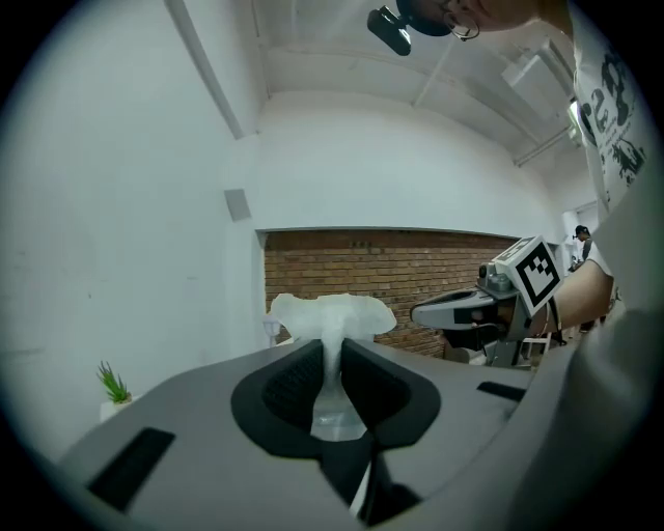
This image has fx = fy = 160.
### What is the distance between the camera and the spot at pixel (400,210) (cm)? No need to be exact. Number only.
135

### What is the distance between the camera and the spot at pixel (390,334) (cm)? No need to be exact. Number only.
142

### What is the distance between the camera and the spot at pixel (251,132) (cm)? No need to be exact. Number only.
117

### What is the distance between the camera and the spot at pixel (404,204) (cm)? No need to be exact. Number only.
136

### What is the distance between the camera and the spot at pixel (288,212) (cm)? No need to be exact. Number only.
126

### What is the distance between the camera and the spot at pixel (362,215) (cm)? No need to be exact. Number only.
132

